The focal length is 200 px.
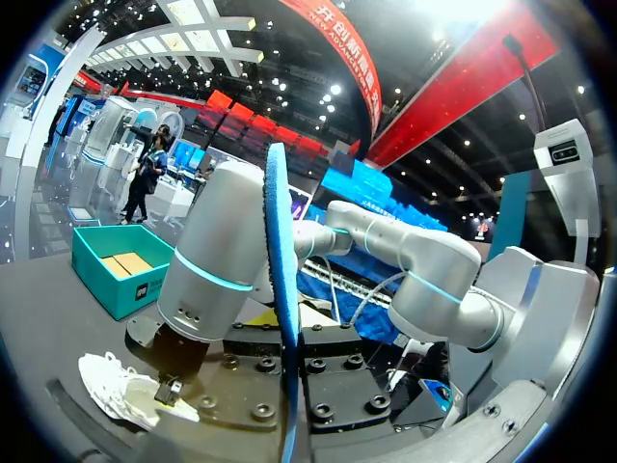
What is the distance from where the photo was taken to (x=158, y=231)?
2927 millimetres

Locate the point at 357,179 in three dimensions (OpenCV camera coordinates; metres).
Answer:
(0.628, -0.577, 2.204)

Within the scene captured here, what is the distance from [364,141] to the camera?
5.394m

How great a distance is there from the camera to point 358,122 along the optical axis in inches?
189.73

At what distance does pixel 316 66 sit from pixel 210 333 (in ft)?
17.529

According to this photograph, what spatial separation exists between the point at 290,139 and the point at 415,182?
15.127 ft

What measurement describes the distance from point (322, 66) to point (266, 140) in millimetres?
3334

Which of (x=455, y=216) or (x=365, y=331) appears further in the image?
(x=455, y=216)

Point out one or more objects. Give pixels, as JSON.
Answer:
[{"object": "insole", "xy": [277, 250]}]

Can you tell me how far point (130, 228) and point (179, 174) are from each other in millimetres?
5119

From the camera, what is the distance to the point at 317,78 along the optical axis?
4097 millimetres

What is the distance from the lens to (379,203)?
2200mm

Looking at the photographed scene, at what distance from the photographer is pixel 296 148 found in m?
6.482

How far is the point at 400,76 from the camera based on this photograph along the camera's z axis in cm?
312.9

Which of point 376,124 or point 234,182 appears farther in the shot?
point 376,124

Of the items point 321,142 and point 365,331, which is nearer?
point 365,331

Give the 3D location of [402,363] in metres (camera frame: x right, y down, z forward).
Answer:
(0.775, 1.016, 1.186)

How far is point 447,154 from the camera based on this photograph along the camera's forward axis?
4.393 m
